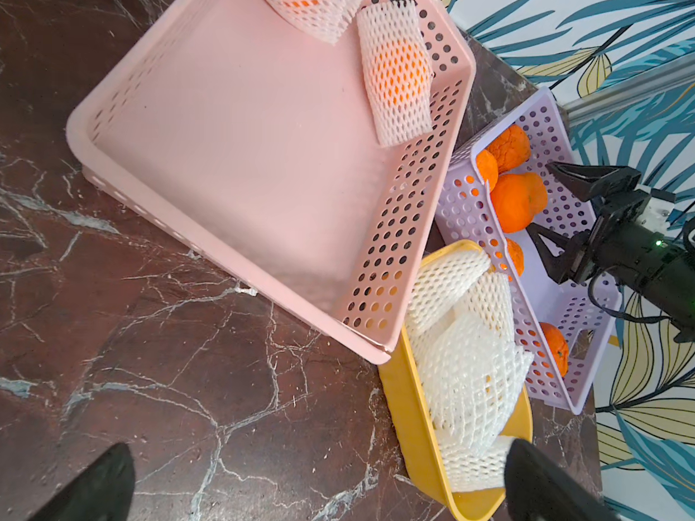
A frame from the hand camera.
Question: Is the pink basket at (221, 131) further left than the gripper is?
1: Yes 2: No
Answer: 1

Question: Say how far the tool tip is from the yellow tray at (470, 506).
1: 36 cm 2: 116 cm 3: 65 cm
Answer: 1

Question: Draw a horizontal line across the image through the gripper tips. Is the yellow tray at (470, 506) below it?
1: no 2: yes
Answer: 2

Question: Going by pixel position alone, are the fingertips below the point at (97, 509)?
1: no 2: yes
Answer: 1

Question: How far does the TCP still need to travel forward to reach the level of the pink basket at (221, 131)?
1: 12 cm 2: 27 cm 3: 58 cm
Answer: 2

